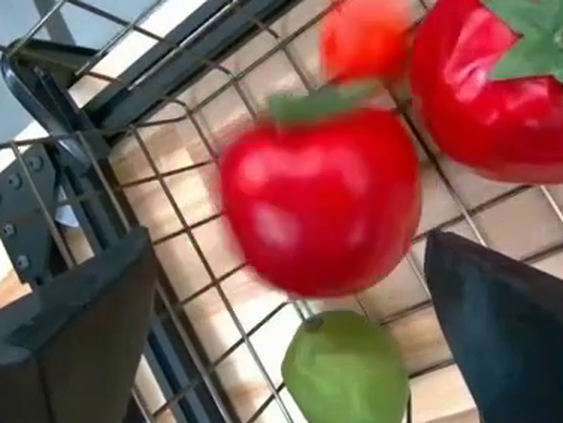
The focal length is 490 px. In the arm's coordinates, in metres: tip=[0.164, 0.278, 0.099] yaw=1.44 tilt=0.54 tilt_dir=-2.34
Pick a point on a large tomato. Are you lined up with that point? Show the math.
Large tomato: at (544, 63)
Spot straight below the gripper: (341, 223)
Offset right in the image ~ 0.053 m
Offset up in the image ~ 0.043 m
Image right, in the arm's axes = (cos(yaw), sin(yaw)) = (cos(1.44), sin(1.44)) = (0.130, 0.991)
Image up, in the arm's axes = (-sin(yaw), cos(yaw)) = (-0.991, 0.130)
Move = offset right * image right + offset up * image up = 0.053 * (0.130, 0.991) + 0.043 * (-0.991, 0.130) = (-0.036, 0.058) m
New position = tip + move = (0.164, 0.278) + (-0.036, 0.058) = (0.128, 0.336) m
Distance to move = sqrt((-0.036)**2 + 0.058**2) = 0.068 m
Lined up (within 0.02 m)? 0.068 >= 0.02, so no
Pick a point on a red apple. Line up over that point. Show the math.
Red apple: at (320, 198)
Spot straight below the gripper: (341, 223)
Offset right in the image ~ -0.006 m
Offset up in the image ~ 0.007 m
Image right, in the arm's axes = (cos(yaw), sin(yaw)) = (cos(1.44), sin(1.44)) = (0.130, 0.991)
Image up, in the arm's axes = (-sin(yaw), cos(yaw)) = (-0.991, 0.130)
Move = offset right * image right + offset up * image up = -0.006 * (0.130, 0.991) + 0.007 * (-0.991, 0.130) = (-0.008, -0.005) m
New position = tip + move = (0.164, 0.278) + (-0.008, -0.005) = (0.156, 0.273) m
Distance to move = sqrt((-0.008)**2 + (-0.005)**2) = 0.009 m
Lined up already (within 0.02 m)? 0.009 < 0.02, so yes
